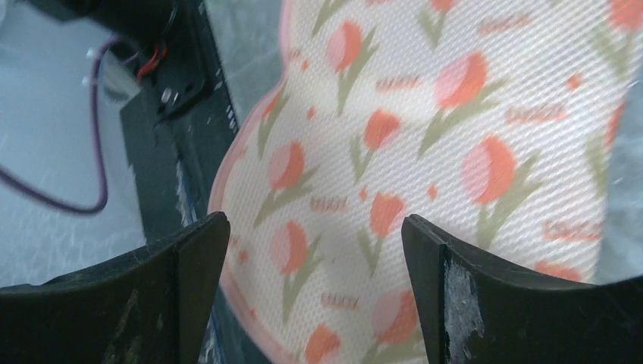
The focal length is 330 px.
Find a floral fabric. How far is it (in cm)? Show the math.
Position in the image: (425, 114)
Edge pixels: (214, 182), (605, 182)
Size in pixels = 605 - 214 = 391 px
Physical size: about 19.8 cm
Distance = focal length * physical size / size in pixels = 330 * 19.8 / 391 = 16.7 cm
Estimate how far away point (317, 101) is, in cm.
19.1
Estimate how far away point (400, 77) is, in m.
0.17
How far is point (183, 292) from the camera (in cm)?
10.3
